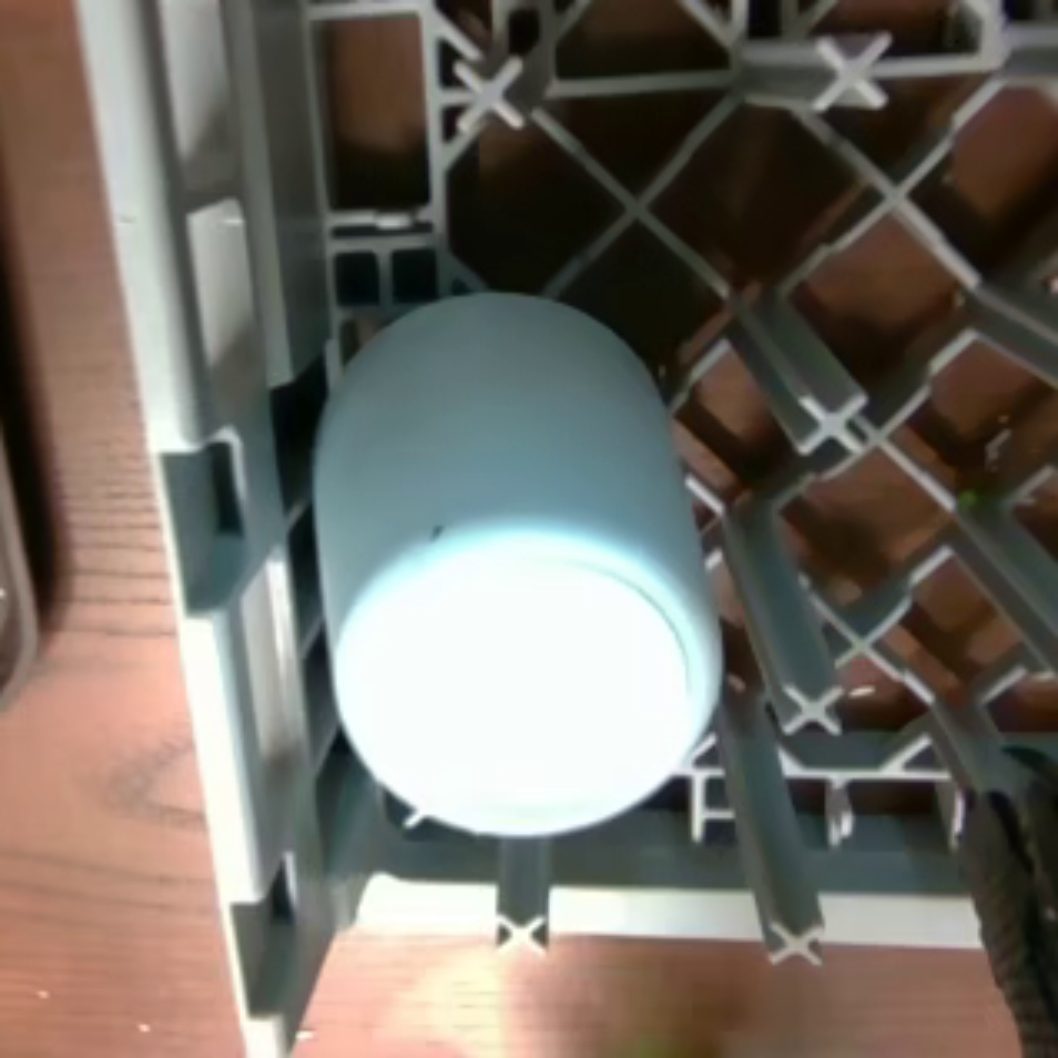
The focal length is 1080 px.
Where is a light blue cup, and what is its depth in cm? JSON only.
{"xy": [507, 580], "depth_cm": 14.9}
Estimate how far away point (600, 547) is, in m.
0.15
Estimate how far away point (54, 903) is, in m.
0.35
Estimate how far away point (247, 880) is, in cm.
21.0
